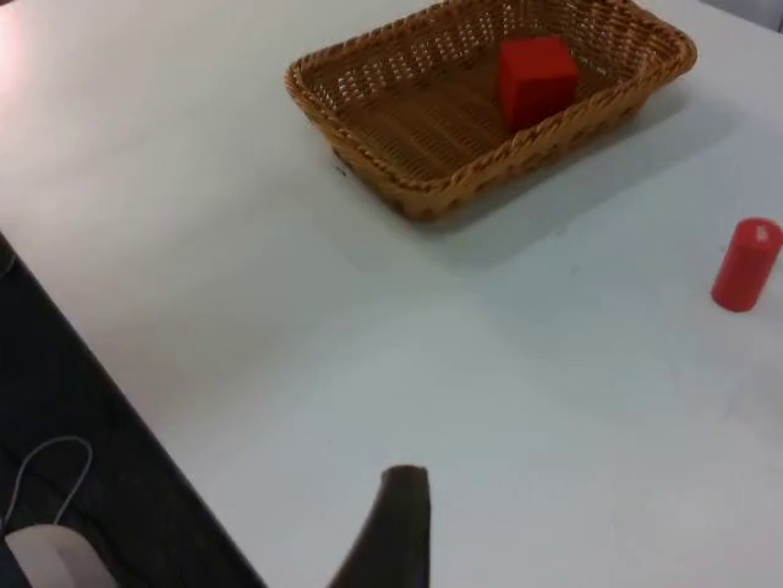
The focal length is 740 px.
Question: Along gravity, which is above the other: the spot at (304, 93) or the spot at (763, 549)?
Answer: the spot at (304, 93)

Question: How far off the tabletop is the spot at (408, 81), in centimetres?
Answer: ~2.3 cm

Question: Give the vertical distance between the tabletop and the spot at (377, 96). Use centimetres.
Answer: ~2.1 cm

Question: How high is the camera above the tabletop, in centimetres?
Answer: ~38.7 cm

